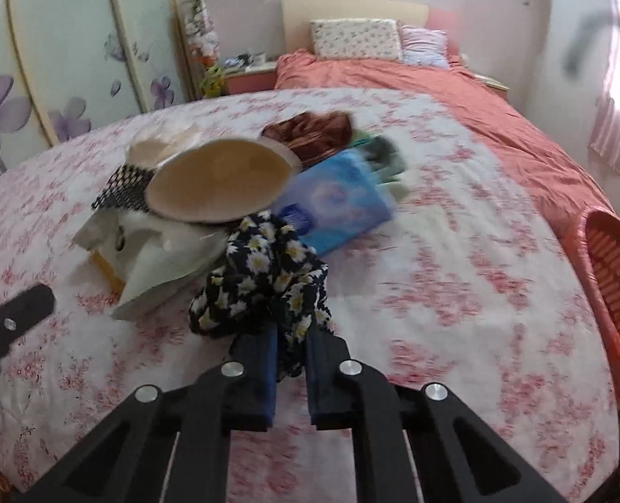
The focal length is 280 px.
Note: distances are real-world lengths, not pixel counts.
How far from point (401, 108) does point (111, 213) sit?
388mm

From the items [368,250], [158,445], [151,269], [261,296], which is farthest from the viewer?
[368,250]

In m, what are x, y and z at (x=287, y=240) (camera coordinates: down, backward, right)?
(-0.005, -0.123, -0.010)

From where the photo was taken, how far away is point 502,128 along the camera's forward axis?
3.161 feet

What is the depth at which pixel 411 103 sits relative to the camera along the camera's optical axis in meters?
0.379

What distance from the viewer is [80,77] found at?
790 mm

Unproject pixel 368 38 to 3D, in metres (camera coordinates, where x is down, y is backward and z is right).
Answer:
(-1.589, -1.604, 0.469)

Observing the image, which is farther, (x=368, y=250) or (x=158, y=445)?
(x=368, y=250)

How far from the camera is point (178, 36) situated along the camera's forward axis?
1.594 metres

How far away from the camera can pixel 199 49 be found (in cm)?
165.3

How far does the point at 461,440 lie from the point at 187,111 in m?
0.512

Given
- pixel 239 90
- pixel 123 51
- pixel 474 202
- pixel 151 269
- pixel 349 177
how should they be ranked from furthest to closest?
pixel 239 90, pixel 123 51, pixel 474 202, pixel 349 177, pixel 151 269

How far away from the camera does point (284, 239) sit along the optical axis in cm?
12.3

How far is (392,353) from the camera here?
0.137 metres

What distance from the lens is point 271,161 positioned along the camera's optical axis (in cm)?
14.6

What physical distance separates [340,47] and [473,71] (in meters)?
1.411

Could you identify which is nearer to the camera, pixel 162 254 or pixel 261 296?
pixel 261 296

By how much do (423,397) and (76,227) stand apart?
0.317 m

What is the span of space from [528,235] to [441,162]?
118mm

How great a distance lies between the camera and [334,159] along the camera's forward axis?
170 millimetres

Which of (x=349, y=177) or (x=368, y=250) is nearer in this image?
(x=349, y=177)

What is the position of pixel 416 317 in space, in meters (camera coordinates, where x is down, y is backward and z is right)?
(0.038, -0.150, 0.061)

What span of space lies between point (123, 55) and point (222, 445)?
1909mm
